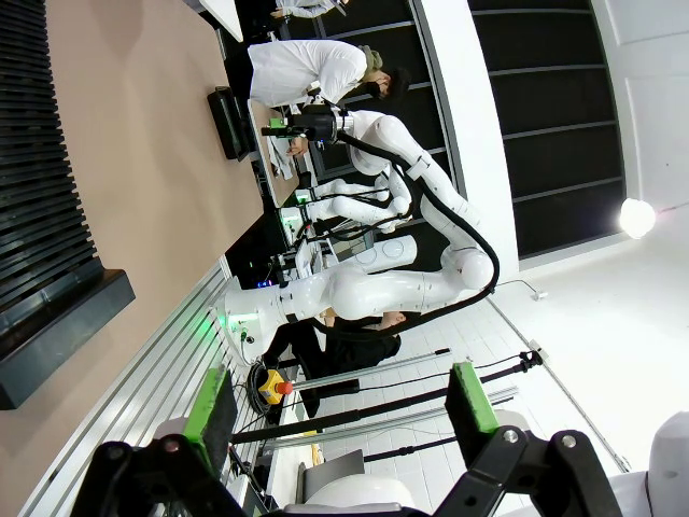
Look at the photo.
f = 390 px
Which one is less deep in the scene, the spot at pixel x=123, y=396 or the spot at pixel x=297, y=256? Tell me briefly.
Answer:
The spot at pixel x=123, y=396 is nearer the lens.
Find the depth of the spot at pixel x=554, y=219. Tell me briefly.
Answer:
I'd say 519 cm.
What depth does the camera see the spot at pixel x=605, y=451 at? Tell me briefly.
Answer:
Close to 222 cm.
Let me know the depth of the spot at pixel x=65, y=36. Tell me briefly.
Answer:
Roughly 29 cm.
